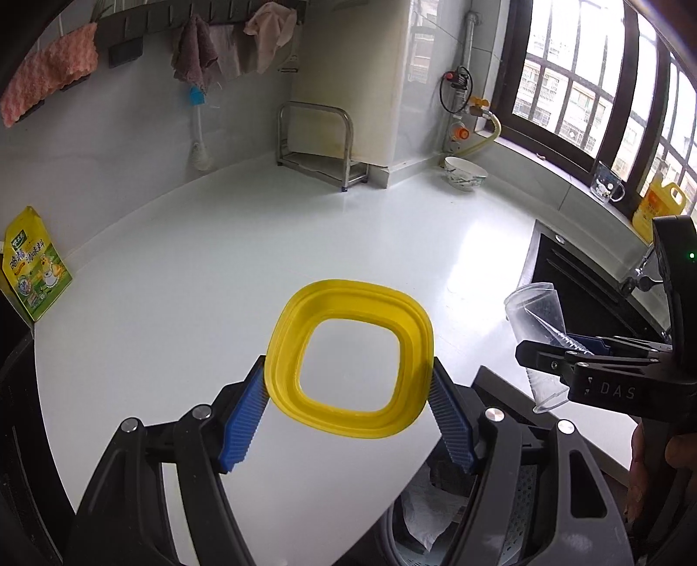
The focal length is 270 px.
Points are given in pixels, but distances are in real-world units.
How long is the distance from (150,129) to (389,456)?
60.0 centimetres

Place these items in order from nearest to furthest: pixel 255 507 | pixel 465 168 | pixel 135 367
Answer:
pixel 255 507 → pixel 135 367 → pixel 465 168

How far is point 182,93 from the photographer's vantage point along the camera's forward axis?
0.315 meters

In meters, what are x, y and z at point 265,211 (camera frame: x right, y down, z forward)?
(-0.148, -0.143, 0.447)

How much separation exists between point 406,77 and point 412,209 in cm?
27.6

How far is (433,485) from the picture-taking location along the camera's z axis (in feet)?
1.313

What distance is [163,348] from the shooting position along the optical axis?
25.0cm

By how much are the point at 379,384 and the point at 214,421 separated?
20.5 cm

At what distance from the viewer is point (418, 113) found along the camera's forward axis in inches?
19.45

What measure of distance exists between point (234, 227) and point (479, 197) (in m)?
0.574

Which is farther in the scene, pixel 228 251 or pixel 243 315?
pixel 228 251

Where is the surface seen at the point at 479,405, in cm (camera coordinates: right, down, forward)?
(4.7, 4.1, 8.1)

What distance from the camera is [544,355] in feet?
0.432

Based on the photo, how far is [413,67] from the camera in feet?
1.233

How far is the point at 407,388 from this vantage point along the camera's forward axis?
0.366 ft

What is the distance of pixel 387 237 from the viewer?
425mm

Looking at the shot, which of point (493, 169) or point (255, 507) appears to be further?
point (493, 169)

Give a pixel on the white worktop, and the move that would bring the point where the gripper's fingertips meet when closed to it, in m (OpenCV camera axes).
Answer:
(218, 270), offset (-0.181, -0.064, 0.209)
